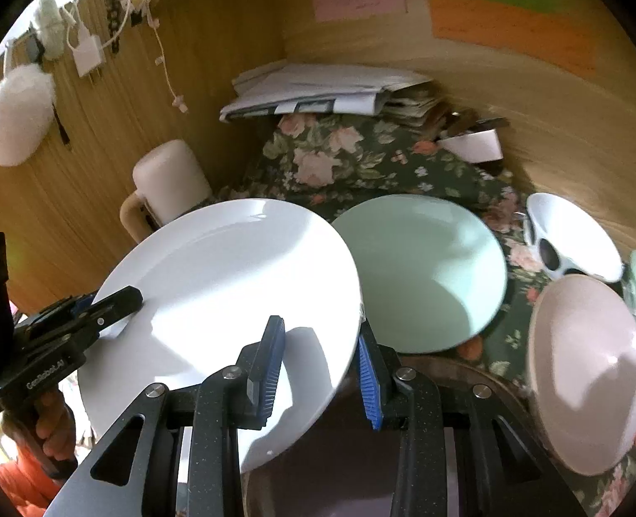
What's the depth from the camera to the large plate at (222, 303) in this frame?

approximately 14.6 centimeters

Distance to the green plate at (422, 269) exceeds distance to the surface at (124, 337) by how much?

approximately 8.9 centimeters

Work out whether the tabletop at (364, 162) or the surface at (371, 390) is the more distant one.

the tabletop at (364, 162)

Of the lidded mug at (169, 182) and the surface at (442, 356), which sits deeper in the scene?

the lidded mug at (169, 182)

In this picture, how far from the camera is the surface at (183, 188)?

approximately 25.8 centimeters

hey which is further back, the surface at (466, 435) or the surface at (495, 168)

the surface at (495, 168)

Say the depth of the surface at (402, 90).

approximately 22.6 centimeters

